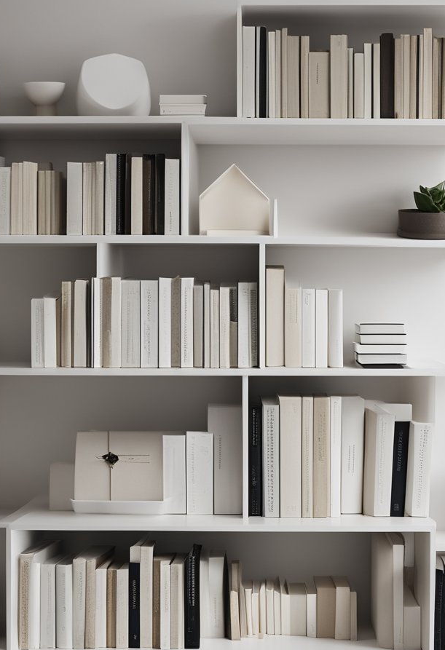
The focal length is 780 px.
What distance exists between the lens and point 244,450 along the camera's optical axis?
2033 mm

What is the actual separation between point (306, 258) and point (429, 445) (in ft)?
2.09

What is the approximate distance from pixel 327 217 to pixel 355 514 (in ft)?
2.79

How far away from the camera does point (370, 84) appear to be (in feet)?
6.93

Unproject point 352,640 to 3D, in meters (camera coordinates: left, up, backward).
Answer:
(-0.35, -0.86, -2.08)

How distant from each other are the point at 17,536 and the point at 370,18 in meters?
1.71

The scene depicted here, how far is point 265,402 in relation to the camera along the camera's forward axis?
211 cm

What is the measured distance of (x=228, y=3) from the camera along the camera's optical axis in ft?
7.45

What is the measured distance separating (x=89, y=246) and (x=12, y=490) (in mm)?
758

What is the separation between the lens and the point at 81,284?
2.05m

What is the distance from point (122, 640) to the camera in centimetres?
202

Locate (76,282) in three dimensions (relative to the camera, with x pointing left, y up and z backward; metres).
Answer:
(0.38, 0.11, -2.05)

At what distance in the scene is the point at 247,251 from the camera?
7.43 feet

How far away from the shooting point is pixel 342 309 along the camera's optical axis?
7.24 feet

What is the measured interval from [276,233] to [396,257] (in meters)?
0.43

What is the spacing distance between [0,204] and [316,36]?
40.0 inches

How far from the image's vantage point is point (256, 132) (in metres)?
2.11

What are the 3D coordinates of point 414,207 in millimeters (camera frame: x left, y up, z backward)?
(-558, 343, -2258)
